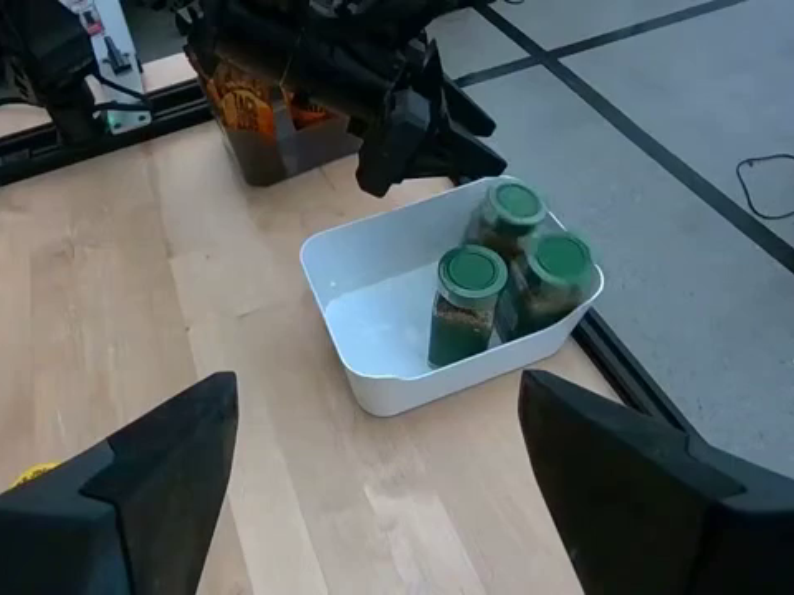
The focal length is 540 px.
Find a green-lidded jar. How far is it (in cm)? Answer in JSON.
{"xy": [470, 271], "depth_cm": 35.0}
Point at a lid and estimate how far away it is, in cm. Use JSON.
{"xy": [559, 253], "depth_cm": 35.3}
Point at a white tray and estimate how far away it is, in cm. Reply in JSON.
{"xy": [368, 261], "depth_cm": 46.2}
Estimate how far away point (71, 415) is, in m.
0.446
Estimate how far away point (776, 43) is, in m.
2.031
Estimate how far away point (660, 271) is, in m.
1.463
